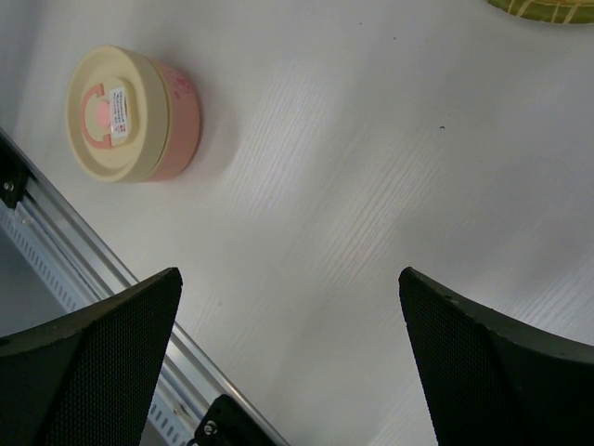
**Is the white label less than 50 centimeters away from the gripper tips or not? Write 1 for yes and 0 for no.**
1

